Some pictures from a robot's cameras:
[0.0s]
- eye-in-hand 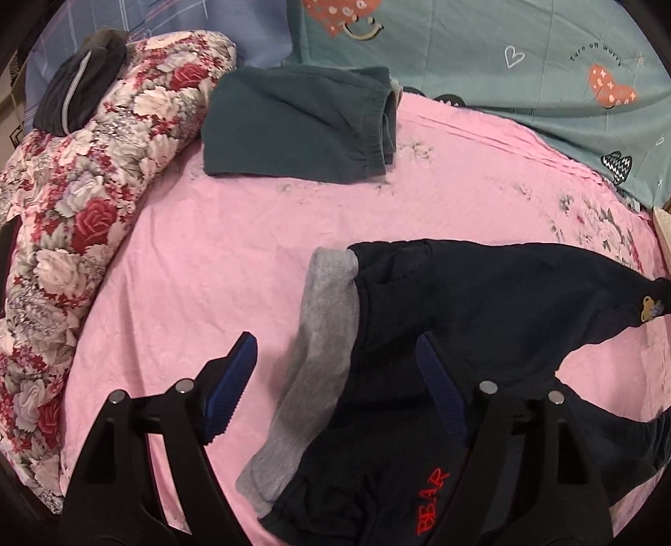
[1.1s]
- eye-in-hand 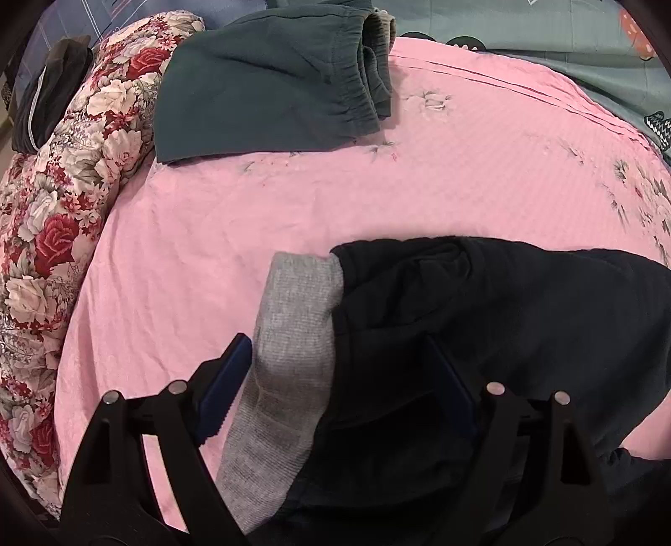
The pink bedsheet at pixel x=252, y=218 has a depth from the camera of 18.5 cm.
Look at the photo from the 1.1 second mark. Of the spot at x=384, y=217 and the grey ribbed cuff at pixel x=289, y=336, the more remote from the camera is the spot at x=384, y=217.
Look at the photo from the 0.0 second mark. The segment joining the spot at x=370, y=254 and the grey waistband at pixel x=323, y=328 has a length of 7.3 cm.
